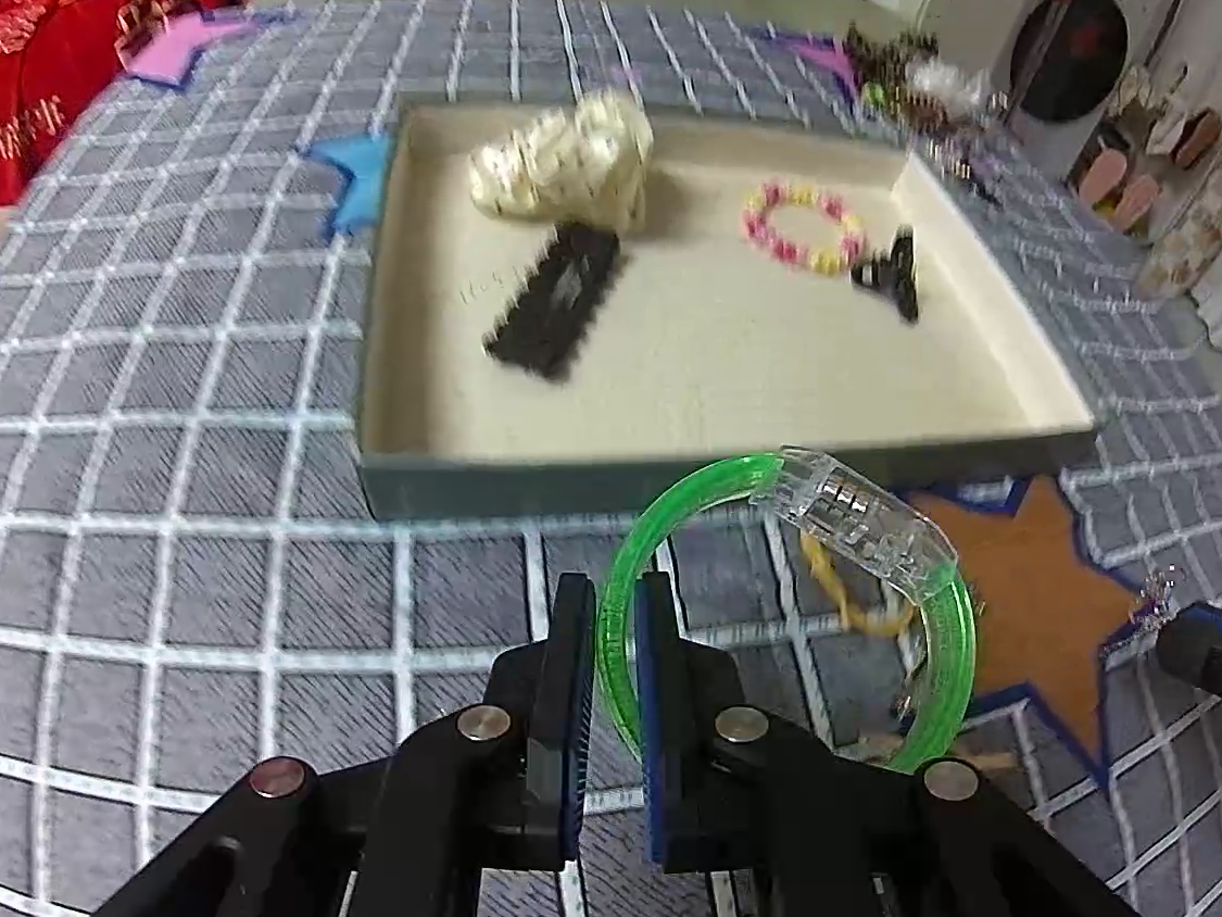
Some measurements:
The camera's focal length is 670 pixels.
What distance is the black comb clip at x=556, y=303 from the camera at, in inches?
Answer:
~9.7 in.
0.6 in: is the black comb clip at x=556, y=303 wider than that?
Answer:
Yes.
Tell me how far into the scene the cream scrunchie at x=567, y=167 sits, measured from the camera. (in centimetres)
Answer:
~24.7 cm.
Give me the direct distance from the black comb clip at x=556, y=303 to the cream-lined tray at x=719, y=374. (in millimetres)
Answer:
~67 mm.
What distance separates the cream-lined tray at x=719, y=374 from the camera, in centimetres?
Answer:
~25.0 cm.
